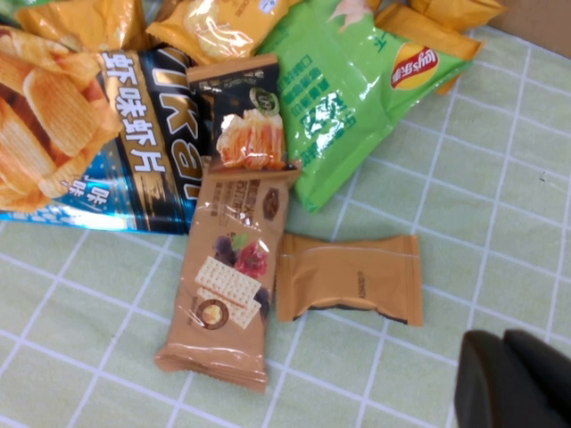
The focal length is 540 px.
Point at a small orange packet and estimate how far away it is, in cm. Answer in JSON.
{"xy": [347, 278], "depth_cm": 30.3}
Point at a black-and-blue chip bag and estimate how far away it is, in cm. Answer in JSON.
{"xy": [133, 134], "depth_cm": 31.8}
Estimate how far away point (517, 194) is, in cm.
36.9
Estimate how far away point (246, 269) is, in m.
0.30
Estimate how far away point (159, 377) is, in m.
0.29
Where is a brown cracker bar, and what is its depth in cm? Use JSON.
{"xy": [228, 276], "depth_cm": 30.2}
